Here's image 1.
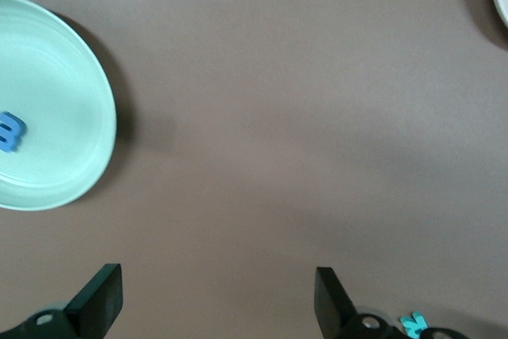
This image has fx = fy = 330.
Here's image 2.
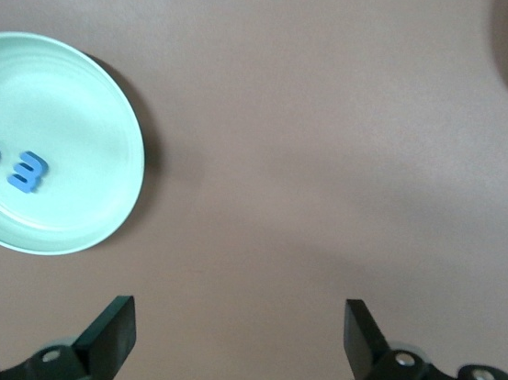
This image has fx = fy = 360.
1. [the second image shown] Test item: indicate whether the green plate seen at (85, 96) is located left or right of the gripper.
Left.
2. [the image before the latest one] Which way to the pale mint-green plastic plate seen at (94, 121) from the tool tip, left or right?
That's left.
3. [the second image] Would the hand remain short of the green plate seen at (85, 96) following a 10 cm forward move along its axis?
yep
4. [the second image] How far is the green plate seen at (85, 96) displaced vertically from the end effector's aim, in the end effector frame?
Go 12.6 cm up.
